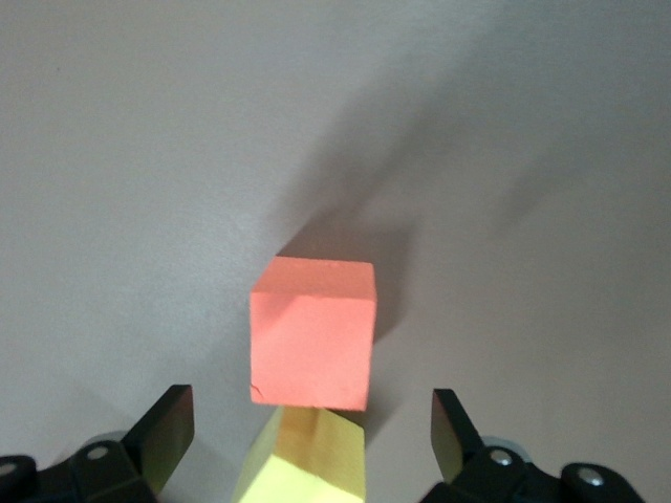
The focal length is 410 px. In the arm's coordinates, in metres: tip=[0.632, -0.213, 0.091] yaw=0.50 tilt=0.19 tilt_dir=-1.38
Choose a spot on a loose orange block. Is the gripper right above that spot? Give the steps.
Loose orange block: pixel (314, 333)
Spot straight below the gripper: (321, 363)
Error right in the picture ≈ -0.004 m
Error up in the picture ≈ 0.016 m
Picture right, in the arm's axes = (cos(yaw), sin(yaw)) = (cos(0.50), sin(0.50)) = (0.878, 0.479)
Picture up, in the arm's axes = (-sin(yaw), cos(yaw)) = (-0.479, 0.878)
Move = error right * picture right + error up * picture up = -0.004 * (0.878, 0.479) + 0.016 * (-0.479, 0.878) = (-0.011, 0.012) m
New position = tip + move = (0.632, -0.213) + (-0.011, 0.012) = (0.621, -0.201) m
Length of the move = sqrt((-0.011)^2 + 0.012^2) = 0.016 m
Lined up (within 0.02 m)? 0.016 < 0.02, so yes
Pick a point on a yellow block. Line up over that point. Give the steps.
Yellow block: pixel (307, 461)
Spot straight below the gripper: (321, 363)
Error right in the picture ≈ -0.012 m
Error up in the picture ≈ -0.068 m
Picture right, in the arm's axes = (cos(yaw), sin(yaw)) = (cos(0.50), sin(0.50)) = (0.878, 0.479)
Picture up, in the arm's axes = (-sin(yaw), cos(yaw)) = (-0.479, 0.878)
Move = error right * picture right + error up * picture up = -0.012 * (0.878, 0.479) + (-0.068) * (-0.479, 0.878) = (0.022, -0.065) m
New position = tip + move = (0.632, -0.213) + (0.022, -0.065) = (0.654, -0.278) m
Length of the move = sqrt(0.022^2 + (-0.065)^2) = 0.069 m
Lined up to begin with (within 0.02 m)? 0.069 >= 0.02, so no
